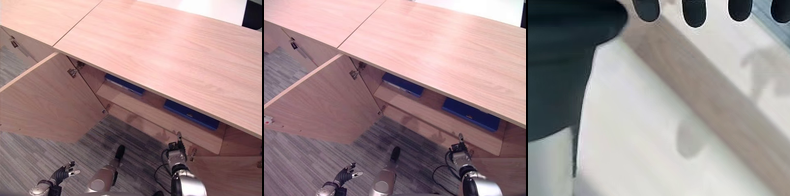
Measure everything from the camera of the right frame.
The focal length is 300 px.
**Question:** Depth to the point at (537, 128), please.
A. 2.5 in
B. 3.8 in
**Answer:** A.

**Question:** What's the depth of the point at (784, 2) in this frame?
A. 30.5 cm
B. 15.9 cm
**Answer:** B.

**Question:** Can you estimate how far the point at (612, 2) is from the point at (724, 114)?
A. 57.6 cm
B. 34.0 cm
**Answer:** A.

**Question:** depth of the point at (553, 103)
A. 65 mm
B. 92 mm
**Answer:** A.

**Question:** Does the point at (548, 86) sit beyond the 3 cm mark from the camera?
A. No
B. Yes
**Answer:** B.

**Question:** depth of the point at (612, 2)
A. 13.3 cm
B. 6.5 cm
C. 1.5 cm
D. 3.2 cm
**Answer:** B.

